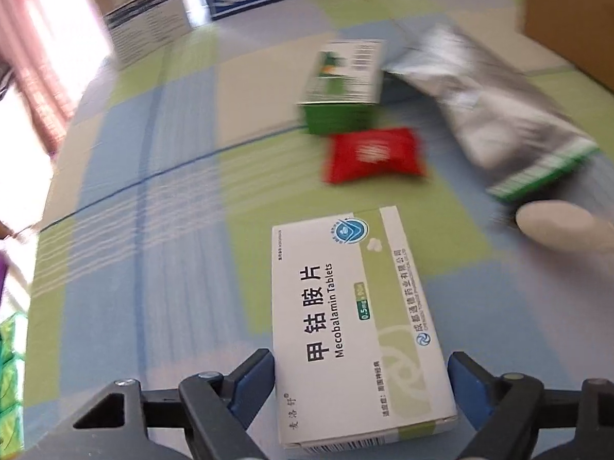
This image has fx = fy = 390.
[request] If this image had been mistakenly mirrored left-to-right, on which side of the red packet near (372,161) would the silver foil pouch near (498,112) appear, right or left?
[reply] left
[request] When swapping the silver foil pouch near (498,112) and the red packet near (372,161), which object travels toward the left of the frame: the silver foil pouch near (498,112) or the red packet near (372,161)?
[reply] the silver foil pouch
